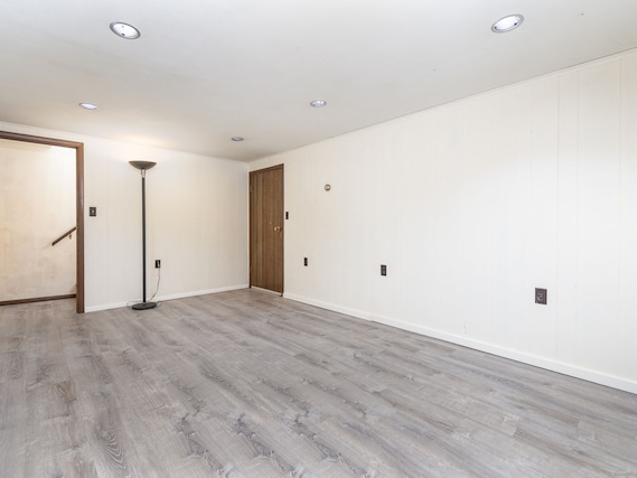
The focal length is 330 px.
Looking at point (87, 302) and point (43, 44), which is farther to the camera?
point (87, 302)

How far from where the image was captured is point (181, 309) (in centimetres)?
411

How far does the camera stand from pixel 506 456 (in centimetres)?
152

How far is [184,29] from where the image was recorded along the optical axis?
1833mm

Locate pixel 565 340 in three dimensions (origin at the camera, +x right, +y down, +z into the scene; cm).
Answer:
(177, 73, 241)

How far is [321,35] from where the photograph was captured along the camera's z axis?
1.91 m

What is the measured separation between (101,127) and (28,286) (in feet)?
8.98

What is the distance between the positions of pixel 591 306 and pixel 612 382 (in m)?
0.49

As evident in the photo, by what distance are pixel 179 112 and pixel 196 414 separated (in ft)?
8.75

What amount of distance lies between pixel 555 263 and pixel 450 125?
1.43 m

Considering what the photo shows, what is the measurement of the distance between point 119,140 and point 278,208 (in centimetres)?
228

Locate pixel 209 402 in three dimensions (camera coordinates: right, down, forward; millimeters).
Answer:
(-649, 973, 1928)

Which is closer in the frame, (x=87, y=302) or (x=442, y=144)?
(x=442, y=144)

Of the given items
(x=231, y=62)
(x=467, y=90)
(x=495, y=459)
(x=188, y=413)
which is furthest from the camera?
(x=467, y=90)

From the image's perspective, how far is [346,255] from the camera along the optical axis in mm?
3990

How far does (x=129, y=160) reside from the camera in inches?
168

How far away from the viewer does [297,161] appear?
182 inches

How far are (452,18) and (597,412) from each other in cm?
234

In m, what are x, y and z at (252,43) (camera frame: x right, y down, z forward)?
(-0.41, -1.20, 1.98)

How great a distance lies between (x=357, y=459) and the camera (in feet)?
4.85

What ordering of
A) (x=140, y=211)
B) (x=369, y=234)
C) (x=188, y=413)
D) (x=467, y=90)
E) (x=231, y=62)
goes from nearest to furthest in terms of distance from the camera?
(x=188, y=413) < (x=231, y=62) < (x=467, y=90) < (x=369, y=234) < (x=140, y=211)

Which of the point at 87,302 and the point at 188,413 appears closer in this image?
the point at 188,413

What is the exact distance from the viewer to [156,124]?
11.5 feet
